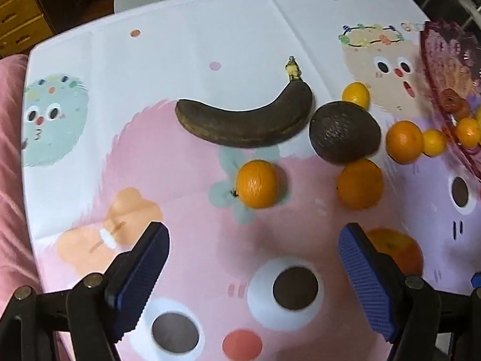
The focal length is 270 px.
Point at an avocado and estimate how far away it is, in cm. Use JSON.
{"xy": [343, 131], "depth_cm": 21.7}
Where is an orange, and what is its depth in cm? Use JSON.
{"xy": [360, 181], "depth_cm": 21.6}
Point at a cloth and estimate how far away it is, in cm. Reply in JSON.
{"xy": [110, 161], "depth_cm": 23.0}
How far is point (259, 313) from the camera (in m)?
0.203
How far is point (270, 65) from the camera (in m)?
0.288
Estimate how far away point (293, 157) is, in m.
0.255
